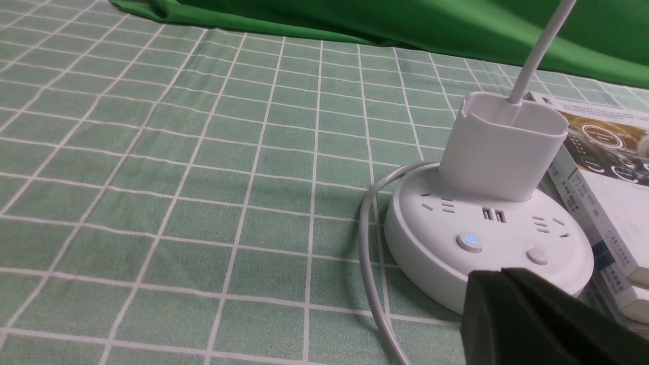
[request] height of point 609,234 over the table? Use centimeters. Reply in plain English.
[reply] It's 3.4 centimeters up.
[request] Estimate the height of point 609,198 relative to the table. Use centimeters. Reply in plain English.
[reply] It's 3.9 centimeters up.
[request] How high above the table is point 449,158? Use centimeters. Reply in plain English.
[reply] Its height is 4.9 centimeters.
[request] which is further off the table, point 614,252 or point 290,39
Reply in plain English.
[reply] Point 614,252 is higher.
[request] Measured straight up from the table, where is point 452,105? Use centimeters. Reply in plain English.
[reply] It's 0.0 centimeters up.
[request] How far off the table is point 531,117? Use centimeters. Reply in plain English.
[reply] Its height is 8.4 centimeters.
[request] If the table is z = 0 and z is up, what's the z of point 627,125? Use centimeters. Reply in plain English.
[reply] It's 3.7 centimeters up.
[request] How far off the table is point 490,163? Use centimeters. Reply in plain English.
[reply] It's 5.9 centimeters up.
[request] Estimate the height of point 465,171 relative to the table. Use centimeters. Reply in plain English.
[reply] It's 4.7 centimeters up.
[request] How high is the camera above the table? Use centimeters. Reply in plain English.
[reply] It's 22.2 centimeters up.
